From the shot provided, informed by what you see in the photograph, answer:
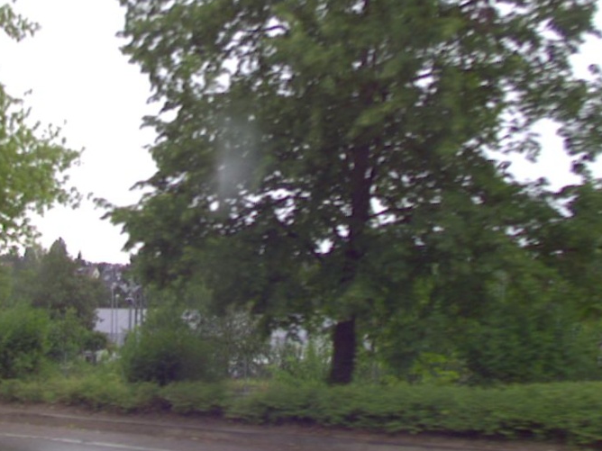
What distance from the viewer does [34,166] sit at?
64.2 ft

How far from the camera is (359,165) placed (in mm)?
12739

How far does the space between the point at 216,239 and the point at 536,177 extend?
3.87 metres

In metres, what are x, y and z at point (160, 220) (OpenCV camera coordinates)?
(-1.72, -0.07, 10.93)

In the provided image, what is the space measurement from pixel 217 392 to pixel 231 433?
1.06 meters

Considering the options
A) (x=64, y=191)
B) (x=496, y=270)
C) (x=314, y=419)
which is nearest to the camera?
(x=314, y=419)

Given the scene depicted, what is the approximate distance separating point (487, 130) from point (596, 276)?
2.20 meters

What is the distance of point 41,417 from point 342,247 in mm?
4548

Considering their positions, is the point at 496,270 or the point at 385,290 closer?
the point at 385,290

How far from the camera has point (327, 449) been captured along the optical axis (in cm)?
939

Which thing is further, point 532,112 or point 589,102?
point 532,112

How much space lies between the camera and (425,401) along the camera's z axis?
381 inches

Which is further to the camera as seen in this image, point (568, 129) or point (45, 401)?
point (45, 401)

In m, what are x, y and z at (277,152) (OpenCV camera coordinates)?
(-0.30, -0.79, 10.32)

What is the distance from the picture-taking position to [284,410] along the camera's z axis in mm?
10450

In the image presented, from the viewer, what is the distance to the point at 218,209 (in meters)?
11.4

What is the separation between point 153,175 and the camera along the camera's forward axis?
39.6ft

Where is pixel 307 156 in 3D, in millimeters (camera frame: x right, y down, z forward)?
(41, -732, 10139)

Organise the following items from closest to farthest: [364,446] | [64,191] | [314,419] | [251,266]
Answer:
[364,446]
[314,419]
[251,266]
[64,191]

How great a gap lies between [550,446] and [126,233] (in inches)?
246

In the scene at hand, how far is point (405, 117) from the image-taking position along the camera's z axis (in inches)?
376

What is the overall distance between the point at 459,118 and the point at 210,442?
166 inches

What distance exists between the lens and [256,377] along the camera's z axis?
11.3 meters
